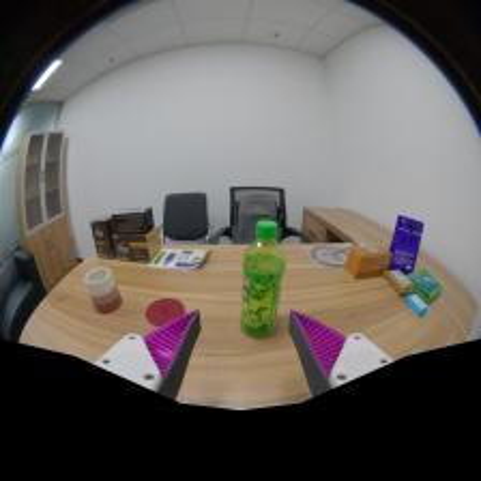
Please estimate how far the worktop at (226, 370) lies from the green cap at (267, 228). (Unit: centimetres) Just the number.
22.1

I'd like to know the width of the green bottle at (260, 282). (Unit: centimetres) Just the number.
5.2

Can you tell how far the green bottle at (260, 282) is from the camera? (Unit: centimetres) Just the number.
25.2

